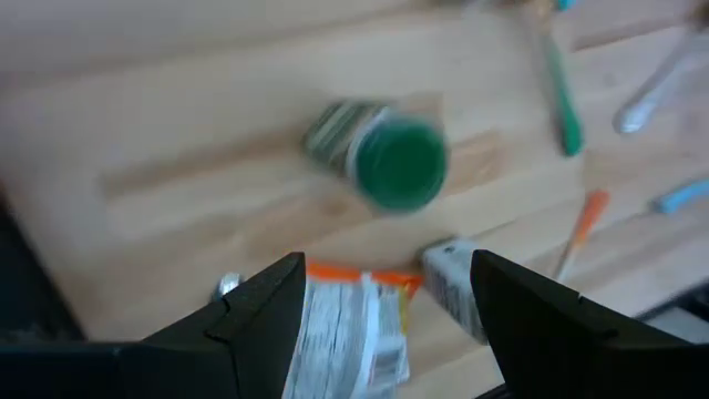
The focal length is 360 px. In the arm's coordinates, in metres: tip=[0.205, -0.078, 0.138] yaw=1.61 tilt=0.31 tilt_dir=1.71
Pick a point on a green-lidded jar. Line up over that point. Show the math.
Green-lidded jar: pixel (388, 161)
Going straight down, the gripper lands at: (304, 164)
Error right in the image ≈ 0.020 m
Error up in the image ≈ 0.020 m
Image right, in the arm's axes = (cos(yaw), sin(yaw)) = (cos(1.61), sin(1.61)) = (-0.039, 0.999)
Image up, in the arm's axes = (-sin(yaw), cos(yaw)) = (-0.999, -0.039)
Move = error right × image right + error up × image up = 0.020 × (-0.039, 0.999) + 0.020 × (-0.999, -0.039) = (-0.021, 0.019) m
New position = tip + move = (0.205, -0.078) + (-0.021, 0.019) = (0.184, -0.059) m
Length of the move = √((-0.021)² + 0.019²) = 0.028 m
Lined up already (within 0.02 m)? 0.028 ≥ 0.02, so no
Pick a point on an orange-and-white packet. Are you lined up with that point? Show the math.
Orange-and-white packet: pixel (346, 323)
Going straight down, the gripper lands at: (304, 164)
Error right in the image ≈ 0.016 m
Error up in the image ≈ -0.105 m
Image right, in the arm's axes = (cos(yaw), sin(yaw)) = (cos(1.61), sin(1.61)) = (-0.039, 0.999)
Image up, in the arm's axes = (-sin(yaw), cos(yaw)) = (-0.999, -0.039)
Move = error right × image right + error up × image up = 0.016 × (-0.039, 0.999) + (-0.105) × (-0.999, -0.039) = (0.104, 0.020) m
New position = tip + move = (0.205, -0.078) + (0.104, 0.020) = (0.309, -0.058) m
Length of the move = √(0.104² + 0.020²) = 0.106 m
Lined up (within 0.02 m)? 0.106 ≥ 0.02, so no
